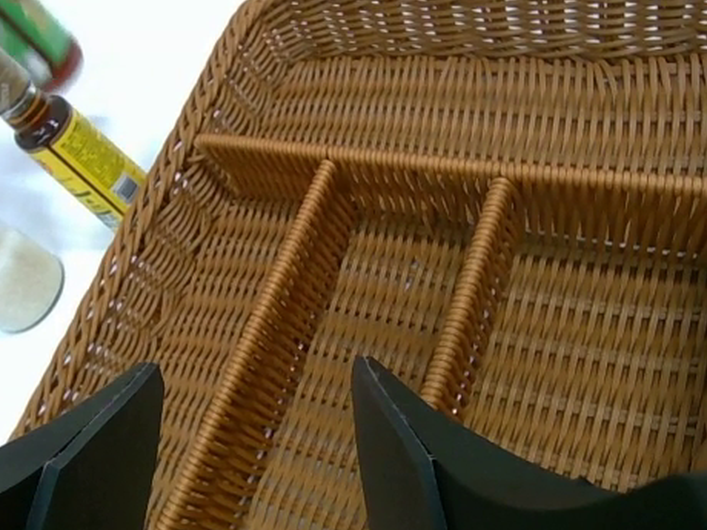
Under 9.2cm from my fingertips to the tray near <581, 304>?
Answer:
No
